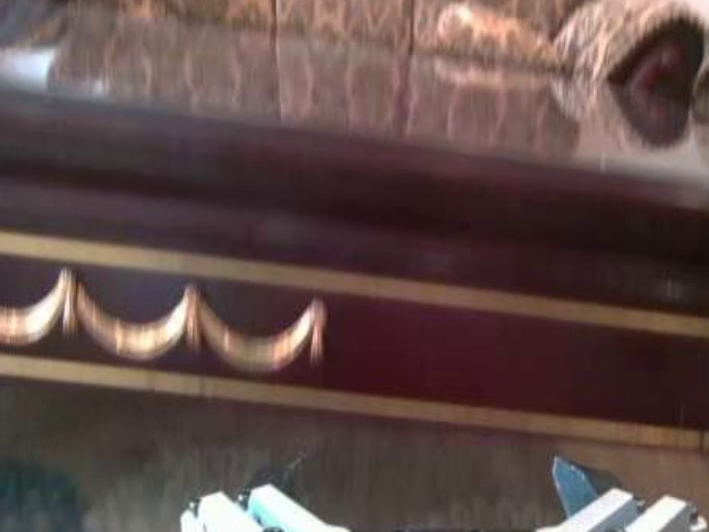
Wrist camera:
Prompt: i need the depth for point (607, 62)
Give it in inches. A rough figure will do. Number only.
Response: 58

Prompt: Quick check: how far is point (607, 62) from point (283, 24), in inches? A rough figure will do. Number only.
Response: 46

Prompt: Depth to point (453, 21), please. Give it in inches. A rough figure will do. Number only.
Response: 67

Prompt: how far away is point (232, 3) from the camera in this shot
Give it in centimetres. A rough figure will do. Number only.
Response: 204

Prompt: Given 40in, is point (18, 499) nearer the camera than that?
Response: yes

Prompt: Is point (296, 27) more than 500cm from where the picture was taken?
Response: no

